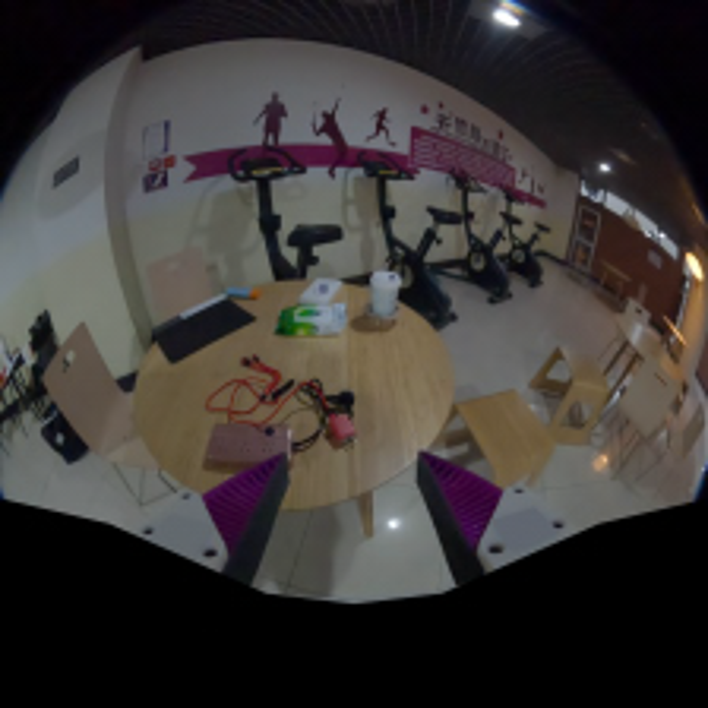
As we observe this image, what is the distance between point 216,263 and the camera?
199.2 centimetres

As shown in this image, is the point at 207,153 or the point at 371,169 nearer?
the point at 207,153

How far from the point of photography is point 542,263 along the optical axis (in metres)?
5.066

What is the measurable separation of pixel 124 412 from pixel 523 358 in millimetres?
2845

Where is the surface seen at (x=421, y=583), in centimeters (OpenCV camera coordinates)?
(28.4, 96.4, 81.4)

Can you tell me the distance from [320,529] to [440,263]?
3.585m

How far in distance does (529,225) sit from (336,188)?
483.1 cm

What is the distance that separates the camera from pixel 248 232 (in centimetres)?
200.7

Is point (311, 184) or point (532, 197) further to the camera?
point (532, 197)

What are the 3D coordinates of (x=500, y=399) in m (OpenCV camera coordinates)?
(0.637, 0.204, 1.069)

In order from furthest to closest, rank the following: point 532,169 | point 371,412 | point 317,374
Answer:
1. point 532,169
2. point 317,374
3. point 371,412

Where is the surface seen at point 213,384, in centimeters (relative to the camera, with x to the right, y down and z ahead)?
(-34.3, 7.6, 61.0)

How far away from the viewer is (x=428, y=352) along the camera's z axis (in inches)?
29.97

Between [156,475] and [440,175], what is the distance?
3925 millimetres

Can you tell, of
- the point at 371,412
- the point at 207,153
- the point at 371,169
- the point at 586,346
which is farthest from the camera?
the point at 586,346

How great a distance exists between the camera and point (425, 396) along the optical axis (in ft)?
2.044

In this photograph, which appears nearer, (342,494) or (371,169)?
(342,494)

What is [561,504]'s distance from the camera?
1.043 m

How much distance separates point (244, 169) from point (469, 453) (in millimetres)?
2240

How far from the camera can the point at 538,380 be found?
5.663 ft

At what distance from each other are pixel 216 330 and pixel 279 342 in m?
0.226

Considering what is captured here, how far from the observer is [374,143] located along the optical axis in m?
2.136

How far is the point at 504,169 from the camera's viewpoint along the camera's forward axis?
3324 mm
